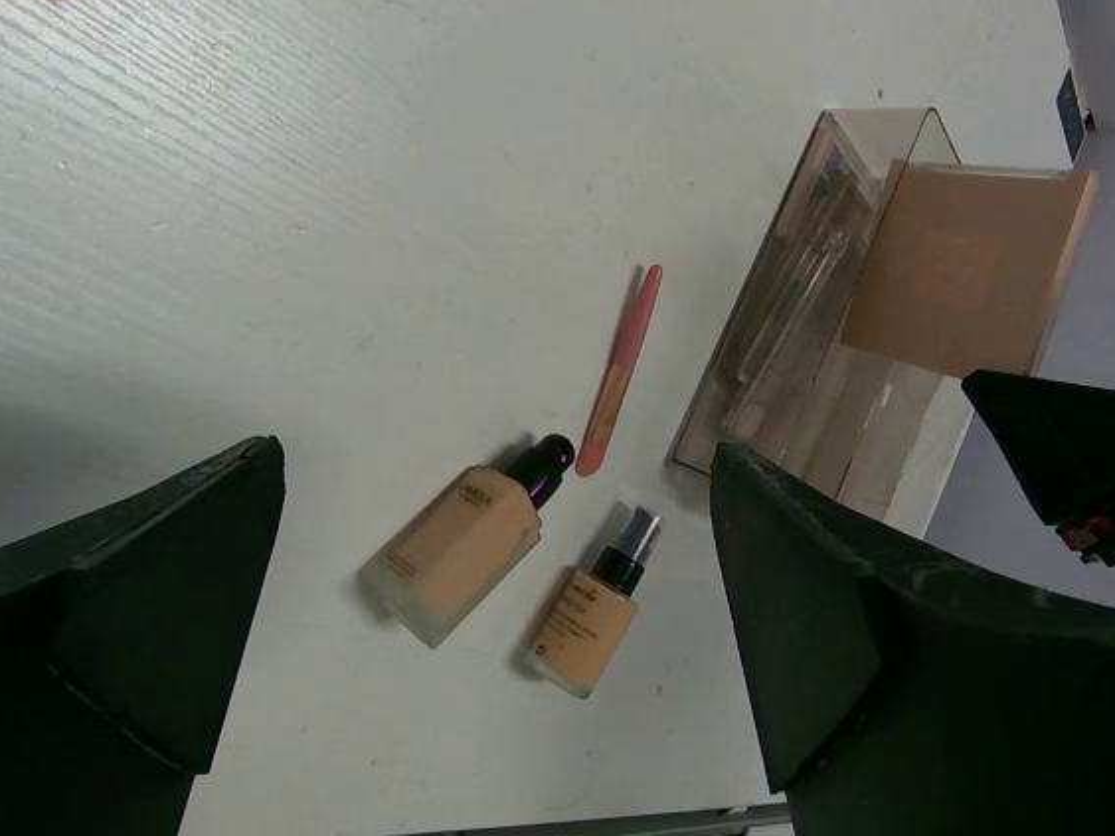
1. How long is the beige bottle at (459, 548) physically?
10.2 centimetres, roughly.
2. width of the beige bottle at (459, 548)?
Probably around 4.1 centimetres.
